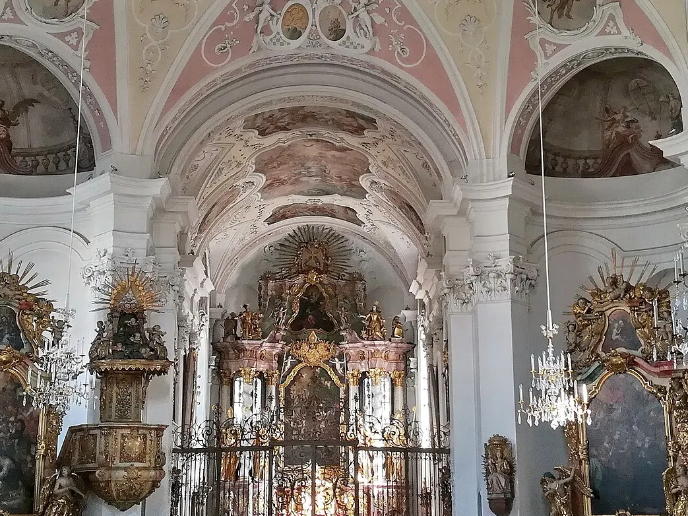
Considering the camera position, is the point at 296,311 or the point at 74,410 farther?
the point at 296,311

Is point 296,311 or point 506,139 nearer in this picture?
point 506,139

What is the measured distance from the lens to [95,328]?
563 inches

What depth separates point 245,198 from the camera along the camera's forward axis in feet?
72.3

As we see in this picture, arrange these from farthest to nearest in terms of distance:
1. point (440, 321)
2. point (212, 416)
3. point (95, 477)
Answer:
point (212, 416) → point (440, 321) → point (95, 477)

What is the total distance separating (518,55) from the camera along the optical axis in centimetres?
1462

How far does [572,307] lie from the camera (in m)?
14.4

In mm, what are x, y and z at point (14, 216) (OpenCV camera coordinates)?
(-4861, -618, 15171)

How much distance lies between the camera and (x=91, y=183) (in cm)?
1452

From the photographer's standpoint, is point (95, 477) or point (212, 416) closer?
point (95, 477)

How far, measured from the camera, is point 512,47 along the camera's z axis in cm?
1456

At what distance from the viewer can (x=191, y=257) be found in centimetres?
1717

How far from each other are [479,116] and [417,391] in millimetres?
12365

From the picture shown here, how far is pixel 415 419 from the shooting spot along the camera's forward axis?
25.6 metres

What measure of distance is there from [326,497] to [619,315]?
36.7 ft

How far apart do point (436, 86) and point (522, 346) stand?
3.97 meters

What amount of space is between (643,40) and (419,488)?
448 inches

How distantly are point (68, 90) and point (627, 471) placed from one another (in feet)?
31.3

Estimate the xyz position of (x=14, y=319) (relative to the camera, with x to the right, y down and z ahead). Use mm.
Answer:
(-4535, 848, 14119)

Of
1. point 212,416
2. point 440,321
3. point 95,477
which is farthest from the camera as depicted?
point 212,416

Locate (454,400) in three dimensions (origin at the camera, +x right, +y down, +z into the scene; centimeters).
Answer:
(162, 210, 1509)

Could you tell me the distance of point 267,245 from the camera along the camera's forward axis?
2717 cm

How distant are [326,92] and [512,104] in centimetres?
285
